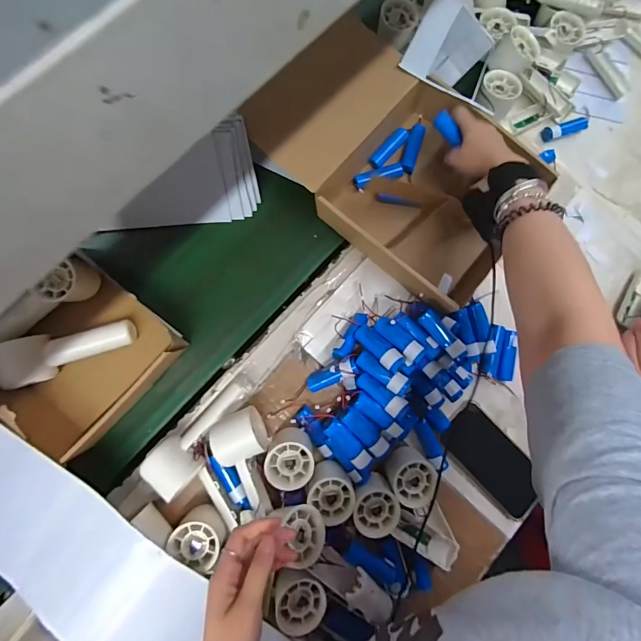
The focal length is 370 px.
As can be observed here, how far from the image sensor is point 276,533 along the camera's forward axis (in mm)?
398

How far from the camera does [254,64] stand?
8.5cm

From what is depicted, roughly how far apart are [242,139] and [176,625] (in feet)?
1.855

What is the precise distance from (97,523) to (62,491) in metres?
0.053

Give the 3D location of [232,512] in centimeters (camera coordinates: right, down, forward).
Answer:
(-10.2, 22.5, 48.9)

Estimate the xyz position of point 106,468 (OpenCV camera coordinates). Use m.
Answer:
(-0.258, 0.176, 0.509)

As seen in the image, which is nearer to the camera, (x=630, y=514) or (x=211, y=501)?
(x=630, y=514)

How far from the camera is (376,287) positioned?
533 millimetres

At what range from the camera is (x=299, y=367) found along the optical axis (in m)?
0.522

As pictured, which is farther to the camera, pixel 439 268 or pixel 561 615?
pixel 439 268

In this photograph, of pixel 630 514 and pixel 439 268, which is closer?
pixel 630 514

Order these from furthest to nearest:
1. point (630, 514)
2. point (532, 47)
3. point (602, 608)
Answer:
point (532, 47), point (630, 514), point (602, 608)

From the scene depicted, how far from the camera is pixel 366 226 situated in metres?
0.557

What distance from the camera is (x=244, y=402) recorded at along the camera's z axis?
1.737 feet

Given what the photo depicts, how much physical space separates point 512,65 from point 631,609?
618 mm

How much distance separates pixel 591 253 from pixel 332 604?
2.010 feet

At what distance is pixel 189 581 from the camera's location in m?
0.464

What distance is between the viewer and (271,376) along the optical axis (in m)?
0.526

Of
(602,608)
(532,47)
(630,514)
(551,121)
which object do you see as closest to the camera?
(602,608)

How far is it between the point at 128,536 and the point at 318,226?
0.428m

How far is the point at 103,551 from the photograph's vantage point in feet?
1.500

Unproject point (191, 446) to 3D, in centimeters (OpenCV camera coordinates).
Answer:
(-15.3, 14.7, 49.0)

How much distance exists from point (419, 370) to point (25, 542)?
0.482m
